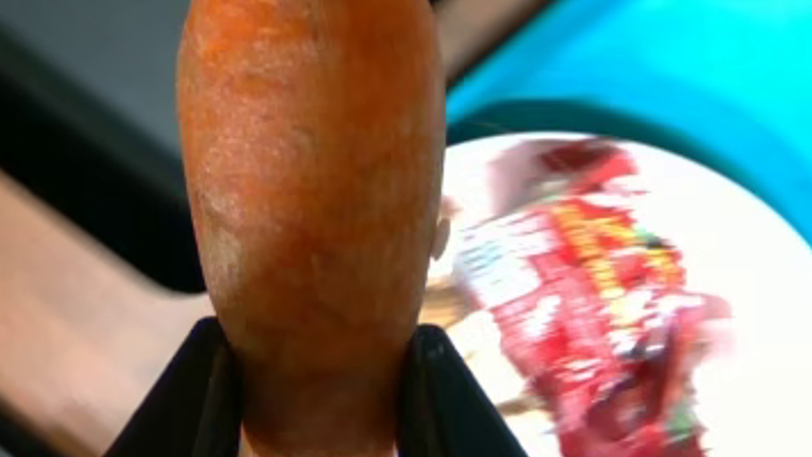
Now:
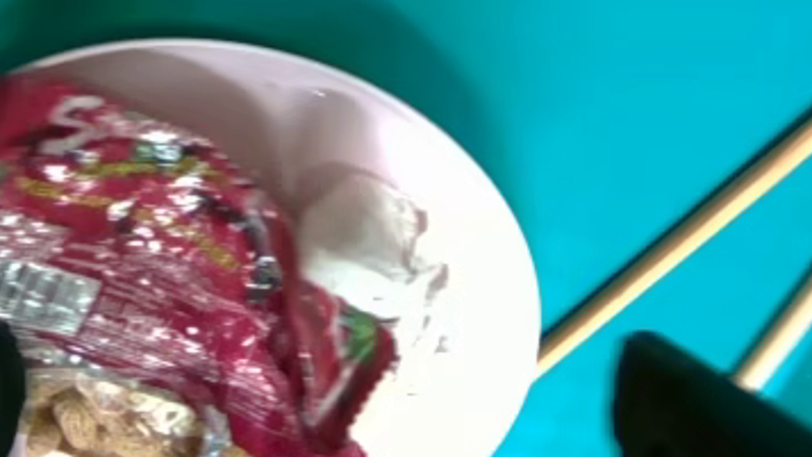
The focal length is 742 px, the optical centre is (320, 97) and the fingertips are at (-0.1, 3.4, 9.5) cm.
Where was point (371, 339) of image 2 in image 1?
[685, 434]
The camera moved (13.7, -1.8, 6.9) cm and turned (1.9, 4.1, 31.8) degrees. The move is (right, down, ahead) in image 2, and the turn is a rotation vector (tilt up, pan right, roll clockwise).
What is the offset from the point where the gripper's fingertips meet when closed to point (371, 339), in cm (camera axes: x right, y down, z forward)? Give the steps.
In image 1: (685, 434)
Lens distortion: small
Corrected for the turn = (685, 434) rotated by (-1.9, -4.1, -31.8) degrees = (751, 225)
Parallax in x = 751 − 371 = 380 px
Pixels from centre = 751 − 320 = 431 px
Depth = (focal length × move right − pixels from centre × move ahead) / parallax = (742 × 13.7 − 431 × 6.9) / 380 = (10165.4 − 2973.9) / 380 = 7191.5 / 380 = 18.9 cm
Right of the camera = (x − centre x) × depth / focal length = (371 − 320) × 18.9 / 742 = 1.3 cm
Down from the camera = (y − centre y) × depth / focal length = (339 − 97) × 18.9 / 742 = 6.2 cm
Offset = (right, down, depth) − fingertips = (1.3, 6.2, 18.9) − (-0.1, 3.4, 9.5) = (1.4, 2.8, 9.4) cm
Between the fingers? no
